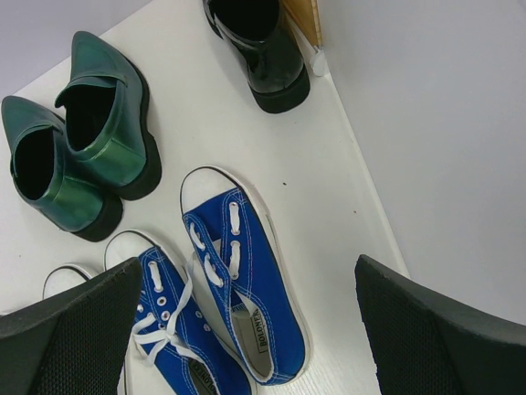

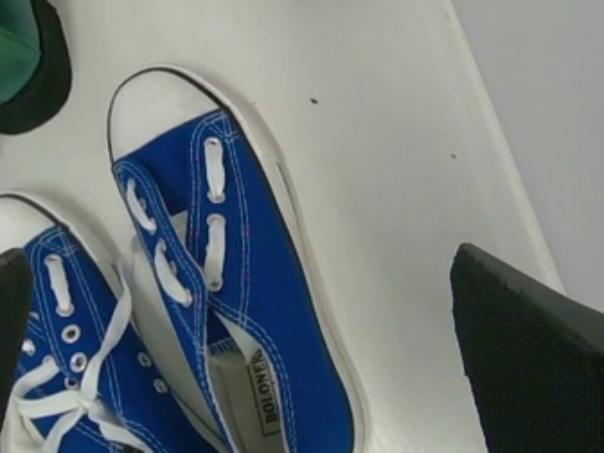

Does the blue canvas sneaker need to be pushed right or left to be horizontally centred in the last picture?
right
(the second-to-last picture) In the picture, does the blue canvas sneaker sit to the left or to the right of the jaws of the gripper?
left
